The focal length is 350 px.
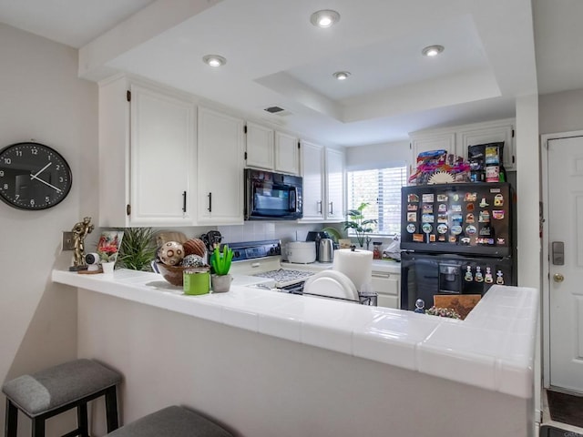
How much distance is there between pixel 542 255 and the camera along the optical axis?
289 cm

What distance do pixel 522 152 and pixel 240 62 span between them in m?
2.07

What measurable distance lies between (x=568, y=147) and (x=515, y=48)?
142 centimetres

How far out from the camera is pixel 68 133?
2203 mm

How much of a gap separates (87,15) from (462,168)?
286 cm

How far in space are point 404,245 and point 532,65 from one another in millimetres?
1554

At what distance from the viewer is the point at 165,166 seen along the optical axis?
2.40 metres

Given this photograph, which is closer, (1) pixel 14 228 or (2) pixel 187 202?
(1) pixel 14 228

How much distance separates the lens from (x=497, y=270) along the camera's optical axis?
2.60 meters

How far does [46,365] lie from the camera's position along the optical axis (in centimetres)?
210

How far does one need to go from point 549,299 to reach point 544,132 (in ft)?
4.45

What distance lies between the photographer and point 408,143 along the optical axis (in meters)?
3.97

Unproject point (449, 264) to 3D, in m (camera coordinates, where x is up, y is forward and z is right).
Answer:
(-0.36, 2.79, 1.25)

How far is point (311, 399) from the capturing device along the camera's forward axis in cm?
111

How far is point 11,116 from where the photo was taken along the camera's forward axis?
1.95m

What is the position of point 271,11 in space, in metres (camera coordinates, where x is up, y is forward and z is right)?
(0.90, 1.54, -0.09)

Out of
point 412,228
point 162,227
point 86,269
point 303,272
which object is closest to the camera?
point 86,269

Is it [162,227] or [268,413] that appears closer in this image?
[268,413]

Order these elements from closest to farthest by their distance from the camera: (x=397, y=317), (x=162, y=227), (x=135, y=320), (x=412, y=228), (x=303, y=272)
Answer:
(x=397, y=317)
(x=135, y=320)
(x=162, y=227)
(x=412, y=228)
(x=303, y=272)

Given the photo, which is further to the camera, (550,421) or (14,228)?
(550,421)

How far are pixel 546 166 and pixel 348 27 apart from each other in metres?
2.20

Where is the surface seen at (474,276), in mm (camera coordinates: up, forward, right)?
(-439, 2680, 1385)

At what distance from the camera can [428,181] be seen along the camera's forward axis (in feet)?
10.4
